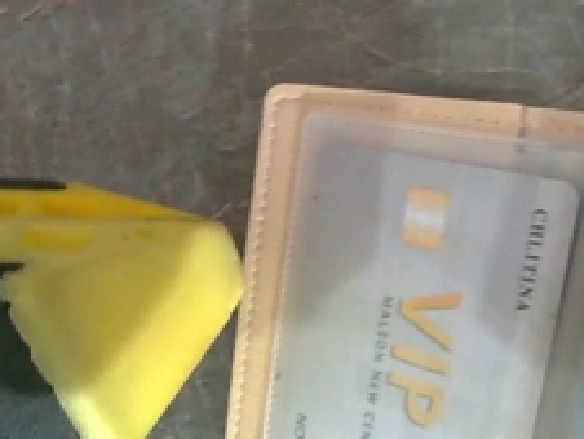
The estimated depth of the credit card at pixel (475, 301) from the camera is 4.9 inches.
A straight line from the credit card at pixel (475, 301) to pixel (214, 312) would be 1.8 inches long.
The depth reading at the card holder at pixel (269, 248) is 6.2 inches.
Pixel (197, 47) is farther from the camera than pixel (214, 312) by 2.5 inches.
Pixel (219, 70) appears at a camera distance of 7.0 inches.
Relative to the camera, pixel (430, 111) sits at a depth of 5.2 inches.
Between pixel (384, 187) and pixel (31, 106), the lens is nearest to pixel (384, 187).
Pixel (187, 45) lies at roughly 7.3 inches from the camera.
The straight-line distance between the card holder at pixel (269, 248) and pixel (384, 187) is 1.3 inches.
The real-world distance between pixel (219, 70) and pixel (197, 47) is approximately 0.4 inches.
